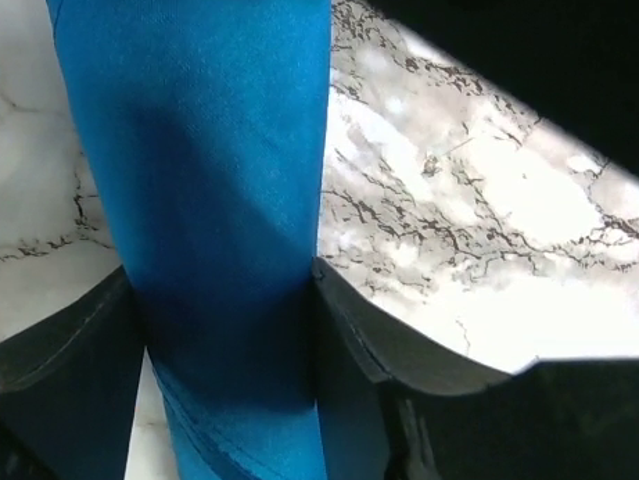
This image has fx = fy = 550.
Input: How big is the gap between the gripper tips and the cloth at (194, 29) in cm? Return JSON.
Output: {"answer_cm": 7.0}
